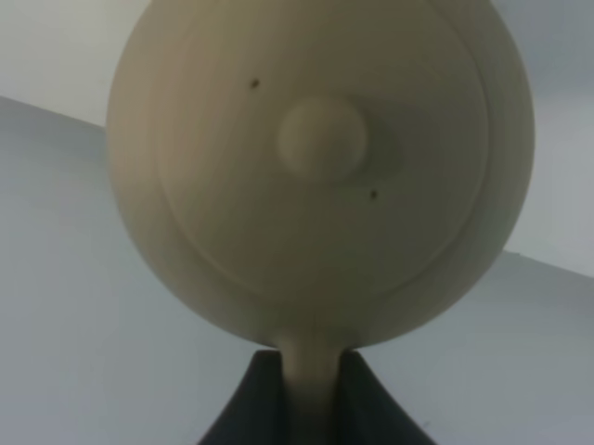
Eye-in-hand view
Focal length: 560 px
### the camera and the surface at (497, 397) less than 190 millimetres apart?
No

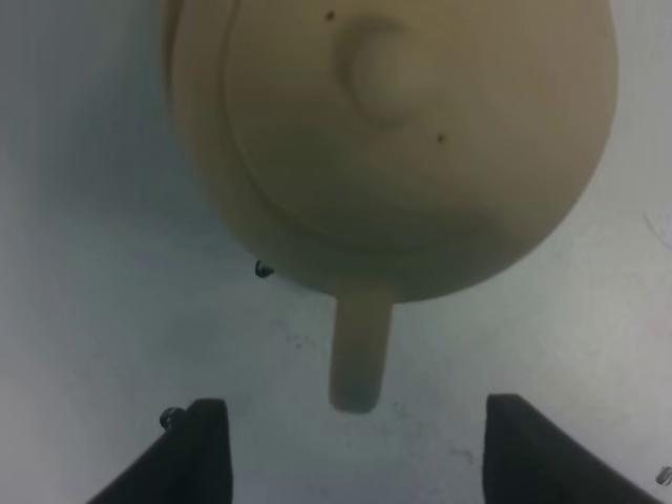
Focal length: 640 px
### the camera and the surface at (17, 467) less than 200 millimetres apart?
No

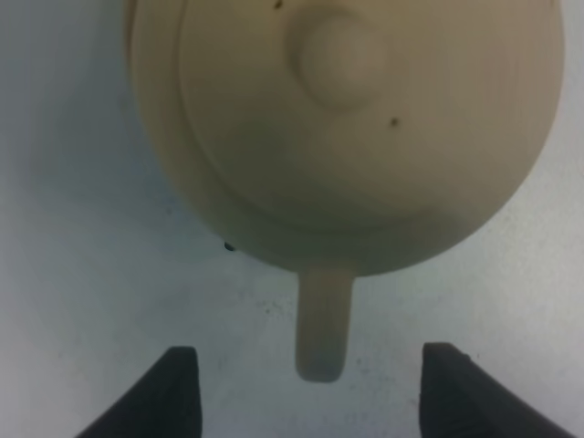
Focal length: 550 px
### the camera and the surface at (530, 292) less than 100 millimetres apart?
No

